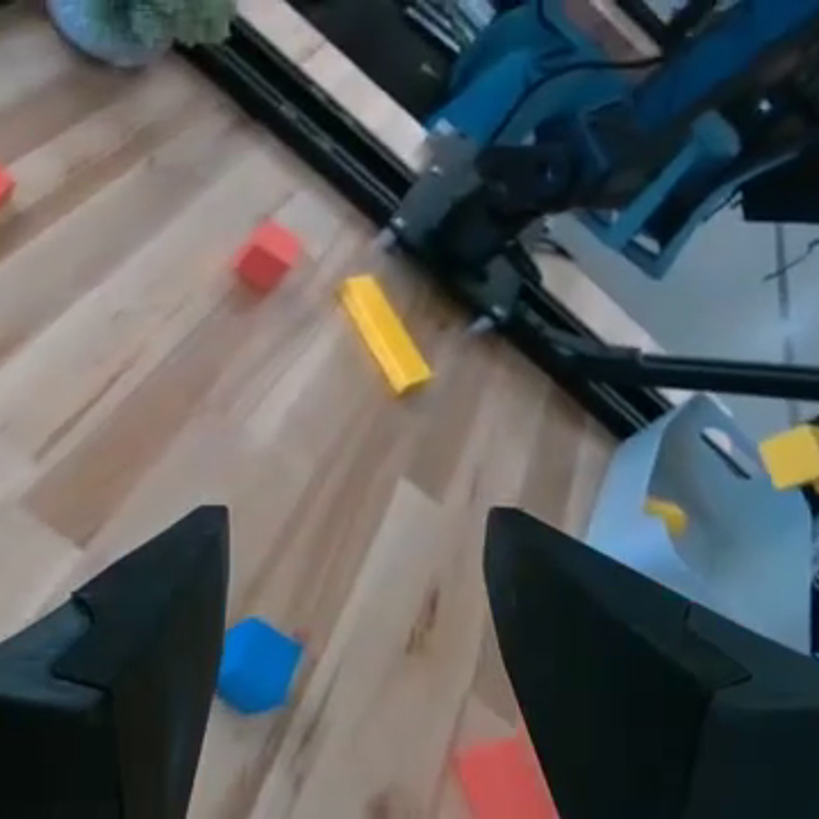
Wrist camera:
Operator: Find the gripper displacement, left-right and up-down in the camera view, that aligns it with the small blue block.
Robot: 3.0 centimeters left and 16.2 centimeters down.
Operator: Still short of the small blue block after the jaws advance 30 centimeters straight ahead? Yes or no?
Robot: No.
